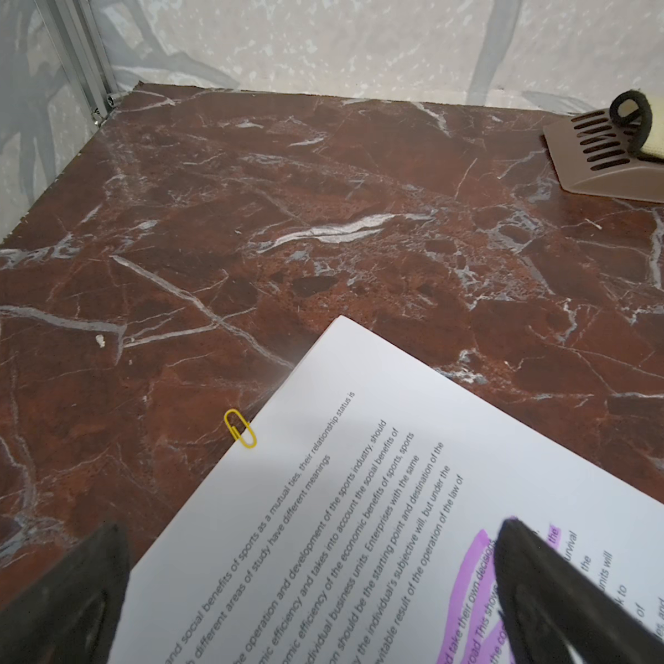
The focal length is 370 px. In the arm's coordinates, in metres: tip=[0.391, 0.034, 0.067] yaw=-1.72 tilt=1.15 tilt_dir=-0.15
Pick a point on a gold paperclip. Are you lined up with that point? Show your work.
Gold paperclip: pixel (239, 436)
Spot straight below the gripper: (307, 576)
Error right in the image: about -0.031 m
Error up in the image: about 0.051 m
Image right, in the arm's axes = (cos(yaw), sin(yaw)) = (cos(-1.72), sin(-1.72)) = (-0.149, -0.989)
Image up, in the arm's axes = (-sin(yaw), cos(yaw)) = (0.989, -0.149)
Move = error right * image right + error up * image up = -0.031 * (-0.149, -0.989) + 0.051 * (0.989, -0.149) = (0.055, 0.023) m
Target = tip + move = (0.391, 0.034) + (0.055, 0.023) = (0.446, 0.057) m
Length of the move = sqrt(0.055^2 + 0.023^2) = 0.060 m
Lined up (within 0.02 m)? 0.060 >= 0.02, so no
